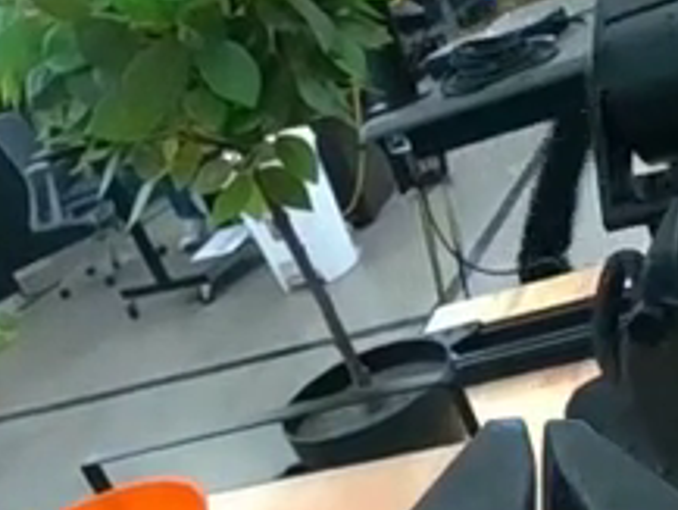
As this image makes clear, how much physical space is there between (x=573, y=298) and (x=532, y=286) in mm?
67

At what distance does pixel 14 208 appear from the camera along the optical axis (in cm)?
544.9

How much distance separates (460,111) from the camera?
4.020 feet

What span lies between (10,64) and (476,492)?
498 mm

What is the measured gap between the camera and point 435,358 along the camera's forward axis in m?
0.67

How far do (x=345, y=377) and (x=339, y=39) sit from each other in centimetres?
25.0

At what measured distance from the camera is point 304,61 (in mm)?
522

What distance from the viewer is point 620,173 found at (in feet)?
1.20

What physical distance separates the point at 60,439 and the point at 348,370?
344.7cm

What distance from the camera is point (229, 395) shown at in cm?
361.6

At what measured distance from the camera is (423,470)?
416mm

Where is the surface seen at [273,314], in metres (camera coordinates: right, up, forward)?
(-0.257, -0.247, 4.214)

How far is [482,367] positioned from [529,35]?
63.2cm

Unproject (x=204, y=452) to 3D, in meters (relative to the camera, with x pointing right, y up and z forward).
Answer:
(-0.416, -0.626, 3.250)

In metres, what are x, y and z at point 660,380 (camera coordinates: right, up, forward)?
(0.098, -0.038, 0.298)

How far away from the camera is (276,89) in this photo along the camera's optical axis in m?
0.52

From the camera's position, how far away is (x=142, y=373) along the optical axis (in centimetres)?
421.3

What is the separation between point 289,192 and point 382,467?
0.623 ft
